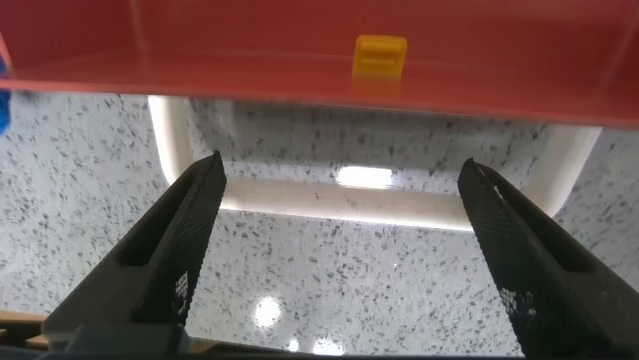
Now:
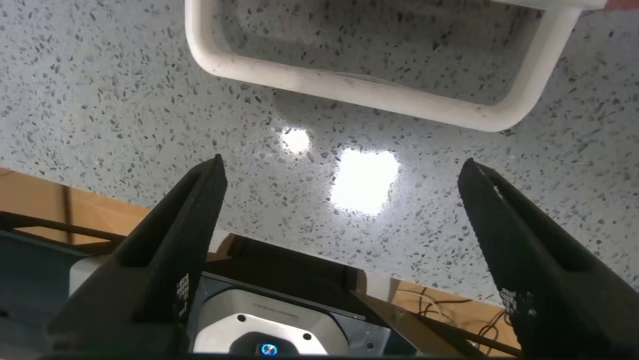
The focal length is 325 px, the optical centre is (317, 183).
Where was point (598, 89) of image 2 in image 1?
[604, 195]
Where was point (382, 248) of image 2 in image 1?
[400, 345]
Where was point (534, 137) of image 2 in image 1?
hidden
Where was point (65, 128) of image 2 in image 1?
[64, 273]
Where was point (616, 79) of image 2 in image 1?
[621, 184]
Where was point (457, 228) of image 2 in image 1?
[473, 322]
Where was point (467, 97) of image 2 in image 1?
hidden
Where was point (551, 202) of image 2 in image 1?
hidden
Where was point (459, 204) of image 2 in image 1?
[472, 303]
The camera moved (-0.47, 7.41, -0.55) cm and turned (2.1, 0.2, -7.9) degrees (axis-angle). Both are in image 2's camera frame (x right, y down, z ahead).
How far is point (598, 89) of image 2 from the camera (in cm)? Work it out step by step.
Same point in image 1: (604, 195)
Lens distortion: small
With the camera's turn undone = (604, 195) rotated by (-2.1, -0.2, 7.9) degrees = (598, 246)
Disparity in y = 246 - 89 = 157 px
Pixels from centre = 246 - 183 = 63 px
Depth = (focal length * move down - pixels from centre * move ahead) / disparity = (325 * 7.41 - 63 * (-0.55)) / 157 = (2408.25 - (-34.65)) / 157 = 2442.9 / 157 = 15.6 cm
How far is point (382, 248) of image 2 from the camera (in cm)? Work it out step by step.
Same point in image 1: (400, 345)
Lens distortion: small
With the camera's turn undone = (400, 345) rotated by (-2.1, -0.2, 7.9) degrees = (376, 370)
Disparity in y = 370 - 248 = 122 px
Pixels from centre = 370 - 183 = 187 px
Depth = (focal length * move down - pixels from centre * move ahead) / disparity = (325 * 7.41 - 187 * (-0.55)) / 122 = (2408.25 - (-102.85)) / 122 = 2511.1 / 122 = 20.6 cm
